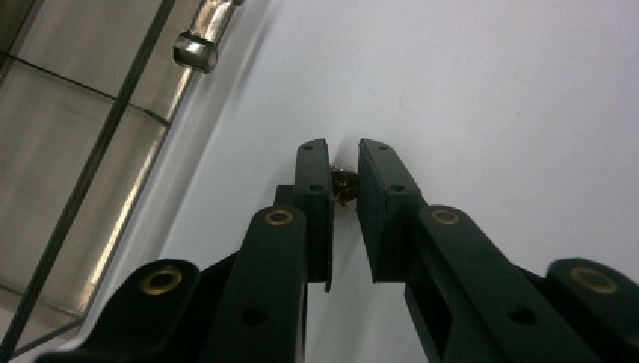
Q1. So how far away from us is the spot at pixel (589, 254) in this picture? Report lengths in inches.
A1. Approximately 4.4 inches.

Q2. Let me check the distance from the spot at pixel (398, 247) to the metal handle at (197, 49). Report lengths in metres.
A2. Roughly 0.085 metres.

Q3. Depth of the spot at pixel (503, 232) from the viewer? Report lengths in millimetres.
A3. Depth: 114 millimetres.

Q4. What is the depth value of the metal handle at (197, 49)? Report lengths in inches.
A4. 4.0 inches.

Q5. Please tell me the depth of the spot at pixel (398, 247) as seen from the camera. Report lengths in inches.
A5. That's 3.3 inches.

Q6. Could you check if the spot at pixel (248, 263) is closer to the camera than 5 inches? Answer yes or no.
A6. yes

